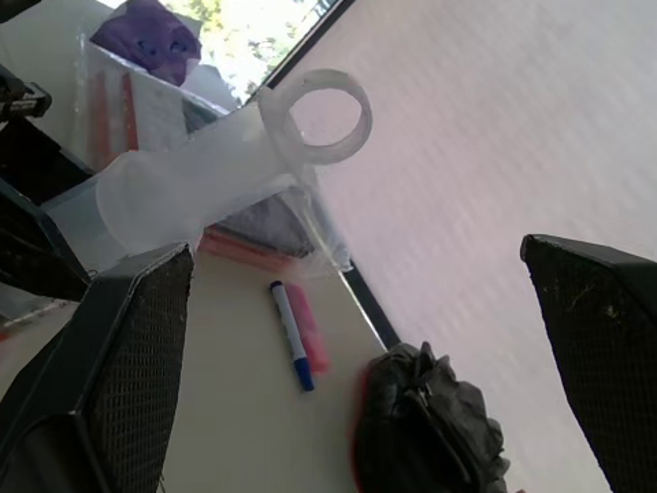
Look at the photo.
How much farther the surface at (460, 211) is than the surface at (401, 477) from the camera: 38.0 centimetres.
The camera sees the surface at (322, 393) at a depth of 55.4 centimetres.
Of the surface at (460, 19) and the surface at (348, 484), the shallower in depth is the surface at (348, 484).
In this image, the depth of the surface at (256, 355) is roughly 51.3 centimetres.
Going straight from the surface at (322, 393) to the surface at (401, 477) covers 11.2 centimetres.
